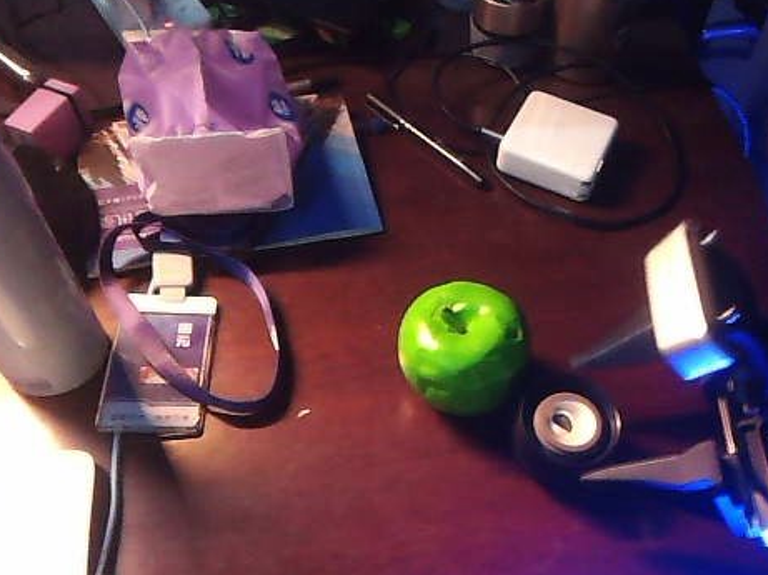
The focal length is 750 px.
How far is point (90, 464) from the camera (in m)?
0.44
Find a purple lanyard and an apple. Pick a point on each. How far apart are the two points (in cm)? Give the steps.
Purple lanyard: at (137, 327), depth: about 49.7 cm
Apple: at (463, 335), depth: about 44.0 cm
Difference in the image plane: about 21.4 cm
Depth difference = 49.7 - 44.0 = 5.7 cm
Distance = sqrt(difference in the image plane^2 + depth difference^2) = sqrt(21.4^2 + 5.7^2) = 22.1 cm
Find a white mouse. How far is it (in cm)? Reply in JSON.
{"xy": [34, 505], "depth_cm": 42.3}
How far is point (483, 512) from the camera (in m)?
0.45
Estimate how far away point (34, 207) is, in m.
0.39
